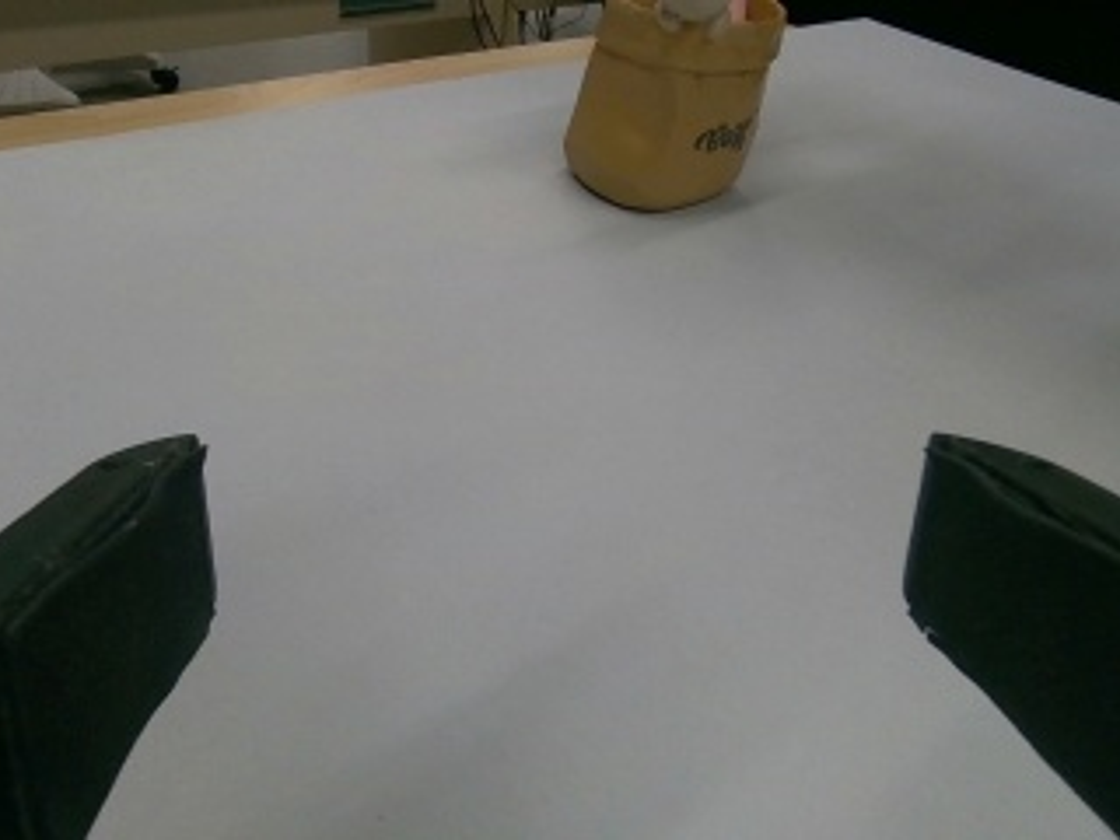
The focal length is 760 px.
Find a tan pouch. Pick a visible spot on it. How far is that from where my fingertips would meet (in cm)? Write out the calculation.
Where the fingertips would meet: at (541, 470), depth ~ 11.4 cm
Tan pouch: at (663, 120), depth ~ 30.7 cm
Ahead = object depth - fingertip depth = 30.7 - 11.4 = 19.3 cm
Right of the fingertips ~ 6.6 cm
Down from the fingertips ~ -12.9 cm
Straight-line distance = sqrt(ahead**2 + right**2 + down**2) = sqrt(19.3**2 + 6.6**2 + (-12.9)**2) = 24.1 cm
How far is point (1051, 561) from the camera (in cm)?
7.2
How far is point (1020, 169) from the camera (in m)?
0.405
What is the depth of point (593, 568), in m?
0.190
